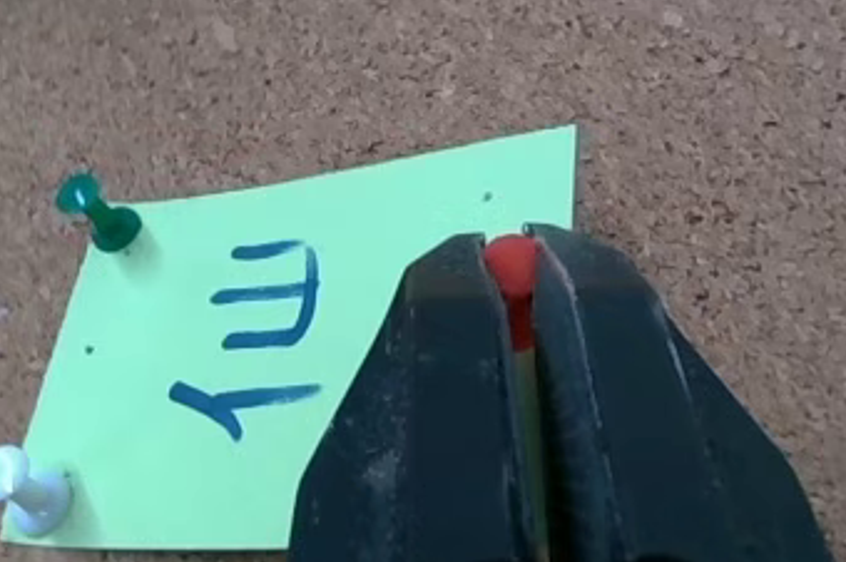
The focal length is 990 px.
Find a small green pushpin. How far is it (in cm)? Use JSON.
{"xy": [118, 222], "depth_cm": 14.4}
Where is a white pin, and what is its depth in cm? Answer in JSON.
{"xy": [36, 501], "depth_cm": 12.0}
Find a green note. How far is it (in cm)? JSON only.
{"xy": [212, 344], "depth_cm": 13.3}
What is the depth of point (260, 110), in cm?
15.6
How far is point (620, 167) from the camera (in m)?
0.138
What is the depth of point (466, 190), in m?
0.140
